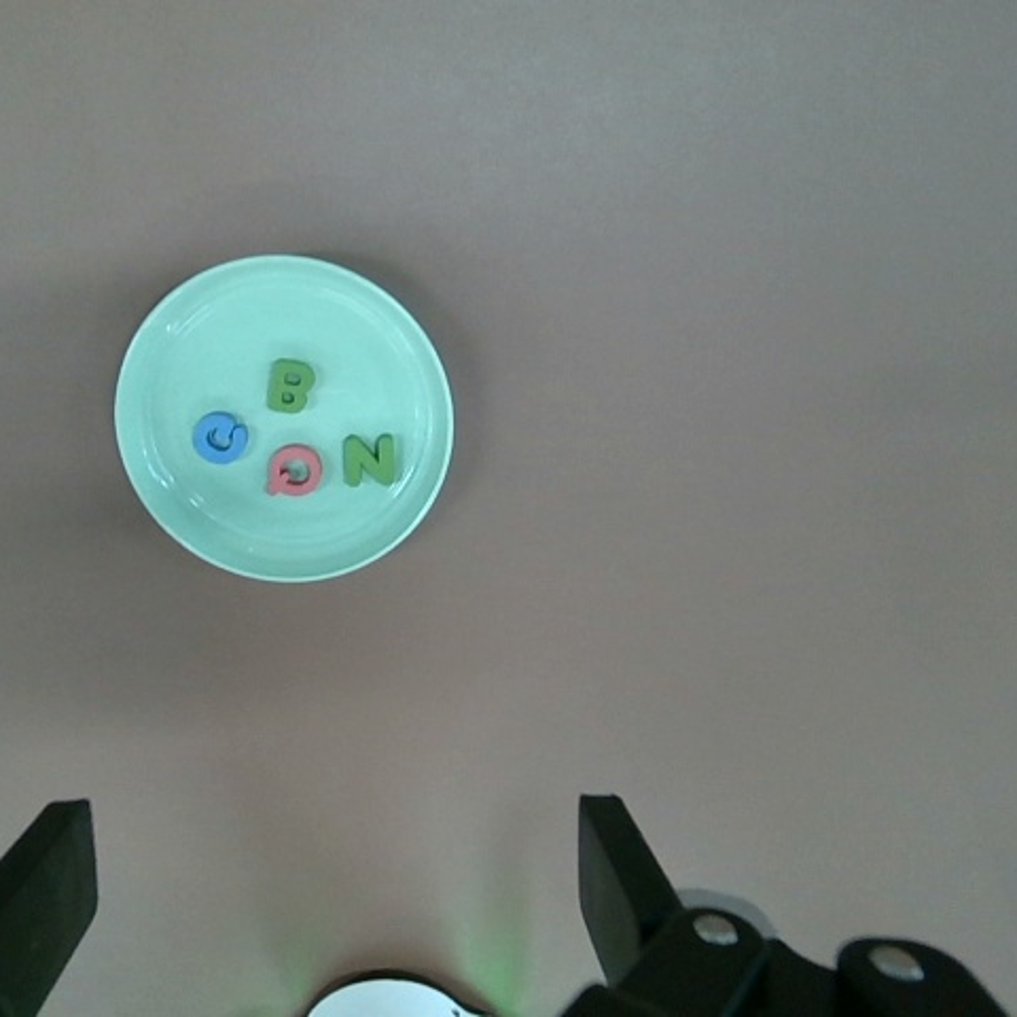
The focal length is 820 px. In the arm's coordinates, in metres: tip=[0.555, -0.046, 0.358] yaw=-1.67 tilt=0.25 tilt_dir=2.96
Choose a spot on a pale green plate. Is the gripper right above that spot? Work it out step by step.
Pale green plate: at (185, 350)
Spot straight below the gripper: (377, 398)
Gap right in the picture ≈ -0.114 m
Gap up in the picture ≈ 0.031 m
Picture right, in the arm's axes = (cos(yaw), sin(yaw)) = (cos(-1.67), sin(-1.67)) = (-0.099, -0.995)
Picture up, in the arm's axes = (-sin(yaw), cos(yaw)) = (0.995, -0.099)
Move = gap right × picture right + gap up × picture up = -0.114 × (-0.099, -0.995) + 0.031 × (0.995, -0.099) = (0.042, 0.110) m
Target = tip + move = (0.555, -0.046) + (0.042, 0.110) = (0.597, 0.064) m
Distance to move = √(0.042² + 0.110²) = 0.118 m
Lined up (within 0.02 m)? 0.118 ≥ 0.02, so no
